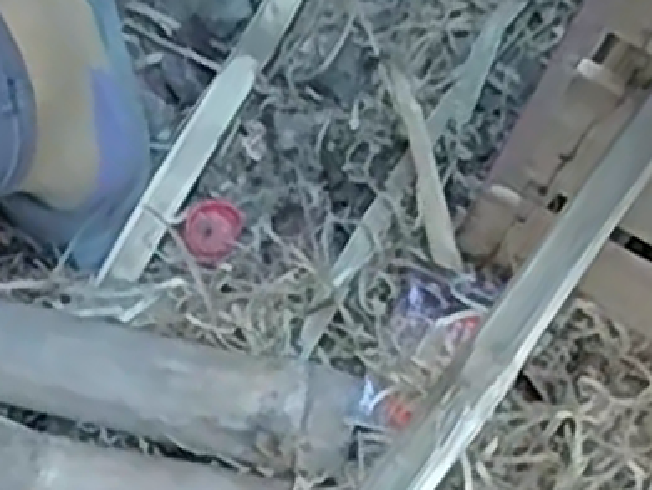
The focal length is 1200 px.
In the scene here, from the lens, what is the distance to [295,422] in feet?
1.839

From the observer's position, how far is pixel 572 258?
398 millimetres

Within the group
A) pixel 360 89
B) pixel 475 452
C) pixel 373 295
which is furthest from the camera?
pixel 360 89

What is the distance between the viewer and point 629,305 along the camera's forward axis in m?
0.599

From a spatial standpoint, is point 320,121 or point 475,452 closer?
point 475,452

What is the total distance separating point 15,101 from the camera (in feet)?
1.735

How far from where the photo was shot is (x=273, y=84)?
0.683 m

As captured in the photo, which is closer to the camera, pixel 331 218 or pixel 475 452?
pixel 475 452

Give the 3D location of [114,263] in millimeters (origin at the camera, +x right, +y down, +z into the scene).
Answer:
(-114, 10, 639)

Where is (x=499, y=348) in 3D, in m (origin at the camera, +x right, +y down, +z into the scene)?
(0.053, 0.032, 0.376)

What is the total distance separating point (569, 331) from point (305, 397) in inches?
5.48

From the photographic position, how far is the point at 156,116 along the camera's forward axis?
68.1 centimetres

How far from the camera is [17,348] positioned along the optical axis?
56.1 centimetres

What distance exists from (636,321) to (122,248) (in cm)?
26.7

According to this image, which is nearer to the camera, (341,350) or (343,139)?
(341,350)

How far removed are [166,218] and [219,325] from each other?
0.082 meters

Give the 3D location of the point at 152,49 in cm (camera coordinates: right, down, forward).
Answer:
(-9.9, -11.2, 68.8)

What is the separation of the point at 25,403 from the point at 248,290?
0.424 feet

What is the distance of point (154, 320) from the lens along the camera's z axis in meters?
0.613

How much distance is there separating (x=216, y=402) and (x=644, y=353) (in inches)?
8.61

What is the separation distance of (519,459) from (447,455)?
0.238 metres

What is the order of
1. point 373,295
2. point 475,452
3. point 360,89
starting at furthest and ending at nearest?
point 360,89
point 373,295
point 475,452

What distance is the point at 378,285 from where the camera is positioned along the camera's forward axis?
2.020 ft
